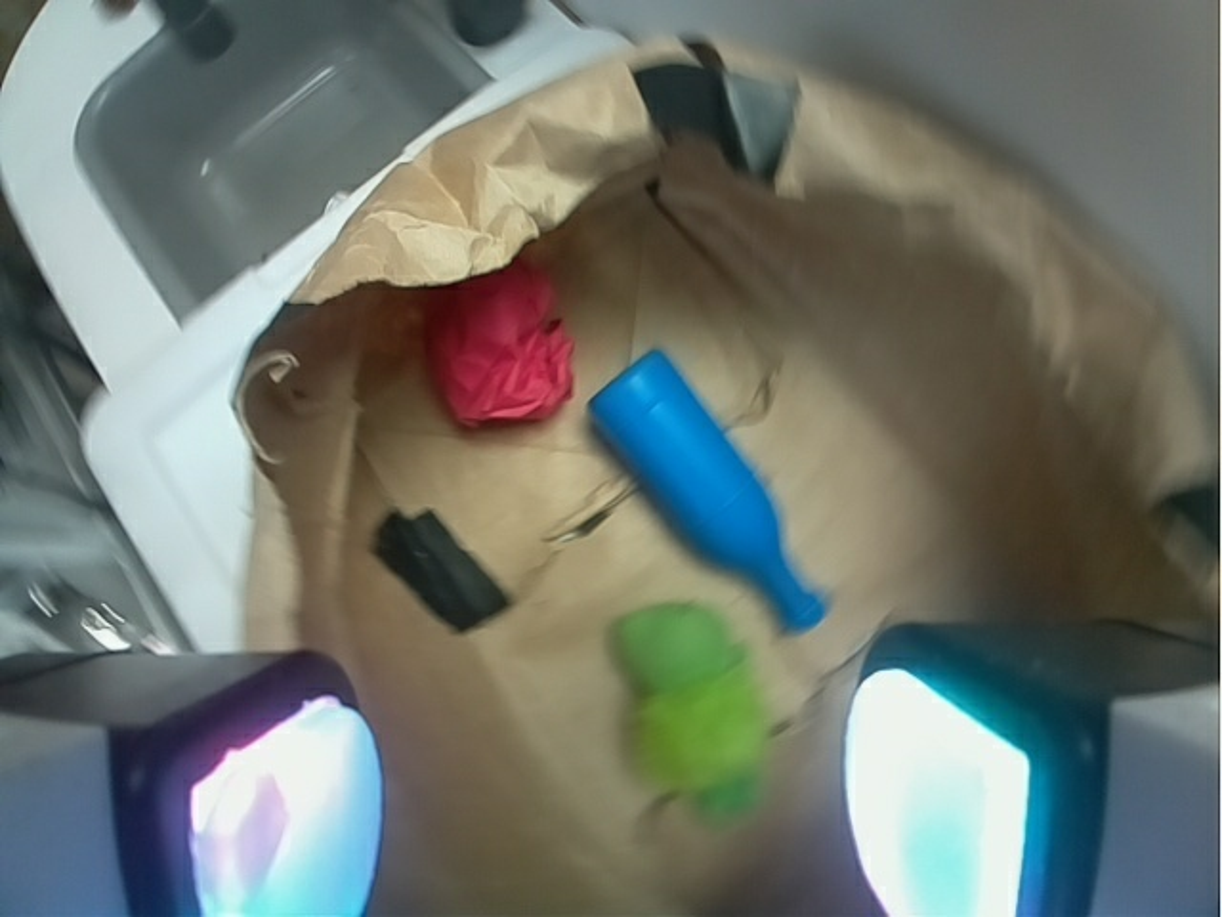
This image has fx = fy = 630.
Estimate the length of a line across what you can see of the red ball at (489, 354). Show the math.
Real size ≈ 5.1 cm
Edges: (430, 376), (563, 328)
Apparent size = √((563 - 430)² + (376 - 328)²) = 141 px
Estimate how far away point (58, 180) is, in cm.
30.6
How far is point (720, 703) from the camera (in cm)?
20.1
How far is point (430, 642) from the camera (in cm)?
22.7
